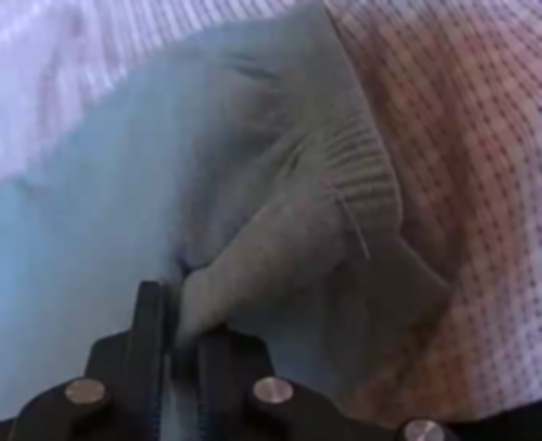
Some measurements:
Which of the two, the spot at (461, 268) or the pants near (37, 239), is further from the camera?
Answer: It's the pants near (37, 239).
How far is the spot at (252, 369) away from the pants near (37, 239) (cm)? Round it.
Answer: Looks like 18 cm.
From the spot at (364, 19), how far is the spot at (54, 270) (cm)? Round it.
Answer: That's roughly 18 cm.
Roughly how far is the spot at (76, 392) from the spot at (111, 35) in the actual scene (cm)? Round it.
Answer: Looks like 28 cm.
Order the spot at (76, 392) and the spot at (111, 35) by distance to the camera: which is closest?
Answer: Pretty sure it's the spot at (76, 392).
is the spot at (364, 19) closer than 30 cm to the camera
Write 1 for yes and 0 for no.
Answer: 1
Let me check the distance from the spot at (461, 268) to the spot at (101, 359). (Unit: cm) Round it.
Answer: 12 cm
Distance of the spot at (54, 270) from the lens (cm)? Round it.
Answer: About 22 cm.
